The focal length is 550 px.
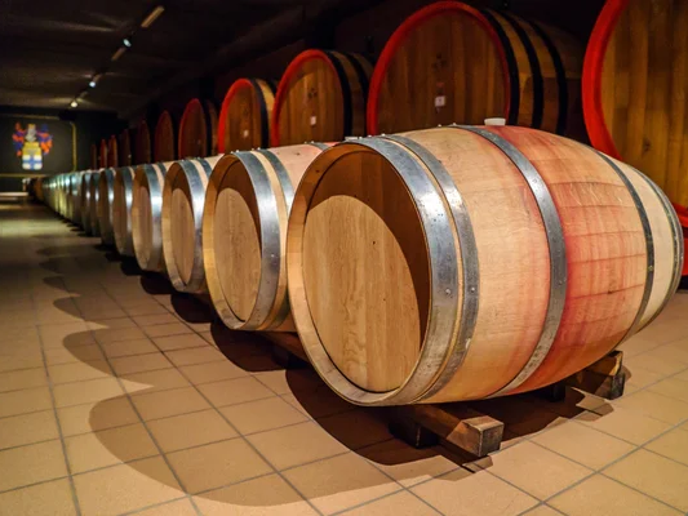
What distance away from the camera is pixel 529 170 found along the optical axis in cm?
154

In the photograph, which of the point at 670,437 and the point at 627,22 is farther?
the point at 627,22

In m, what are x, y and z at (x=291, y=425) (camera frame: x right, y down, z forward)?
(-0.18, 0.58, 1.90)

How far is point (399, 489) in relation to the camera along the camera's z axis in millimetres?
1493

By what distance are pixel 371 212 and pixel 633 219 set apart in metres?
0.83

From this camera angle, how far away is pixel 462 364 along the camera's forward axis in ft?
4.79

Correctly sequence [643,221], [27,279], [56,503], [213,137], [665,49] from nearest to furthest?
[56,503] < [643,221] < [665,49] < [27,279] < [213,137]

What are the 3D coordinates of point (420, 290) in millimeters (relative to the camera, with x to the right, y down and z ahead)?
(218, 94, 1569)

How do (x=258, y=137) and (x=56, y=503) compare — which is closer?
(x=56, y=503)

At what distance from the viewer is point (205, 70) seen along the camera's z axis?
28.8ft

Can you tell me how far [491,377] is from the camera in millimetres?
1539

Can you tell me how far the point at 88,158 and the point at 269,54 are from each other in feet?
59.3

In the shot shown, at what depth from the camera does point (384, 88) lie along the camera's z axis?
11.6 feet

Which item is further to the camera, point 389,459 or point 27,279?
point 27,279

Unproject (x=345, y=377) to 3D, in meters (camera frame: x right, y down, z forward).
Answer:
(0.00, 0.41, 1.87)

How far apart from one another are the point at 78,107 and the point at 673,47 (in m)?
20.6

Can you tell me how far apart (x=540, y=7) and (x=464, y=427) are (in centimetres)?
287

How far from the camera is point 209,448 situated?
5.68 feet

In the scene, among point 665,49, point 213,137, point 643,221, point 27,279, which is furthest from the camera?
point 213,137

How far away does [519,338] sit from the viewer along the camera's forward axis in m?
1.48

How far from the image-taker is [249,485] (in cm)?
152

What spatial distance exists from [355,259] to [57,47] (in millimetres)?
9315

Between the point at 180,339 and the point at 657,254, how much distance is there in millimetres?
2260
